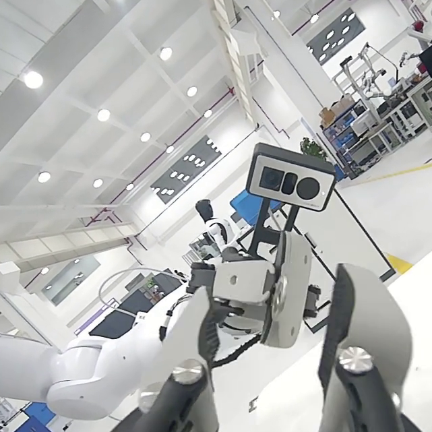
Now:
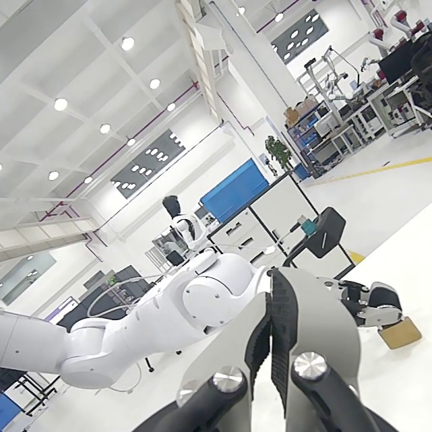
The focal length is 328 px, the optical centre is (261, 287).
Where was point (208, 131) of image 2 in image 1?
[244, 136]
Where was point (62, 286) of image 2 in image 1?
[105, 288]
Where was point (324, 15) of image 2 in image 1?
[360, 14]
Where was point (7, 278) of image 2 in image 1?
[56, 280]
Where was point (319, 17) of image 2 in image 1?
[355, 16]
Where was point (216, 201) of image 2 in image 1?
[247, 204]
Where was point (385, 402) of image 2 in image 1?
out of view
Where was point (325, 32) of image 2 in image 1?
[361, 31]
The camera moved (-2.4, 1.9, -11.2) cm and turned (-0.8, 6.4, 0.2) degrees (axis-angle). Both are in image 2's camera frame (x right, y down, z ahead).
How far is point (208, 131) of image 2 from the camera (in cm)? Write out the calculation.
Match in image 1: (244, 136)
Lens distortion: small
Without the rotation = (244, 136) rotated by (0.8, -6.4, -0.2) degrees = (206, 129)
Shift in x = 206 - 208 = -2 px, too small to triangulate
Estimated depth ≈ 603.6 cm
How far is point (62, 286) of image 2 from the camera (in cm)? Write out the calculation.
Match in image 1: (105, 288)
Lens distortion: too large to triangulate
Estimated depth ≈ 573.3 cm
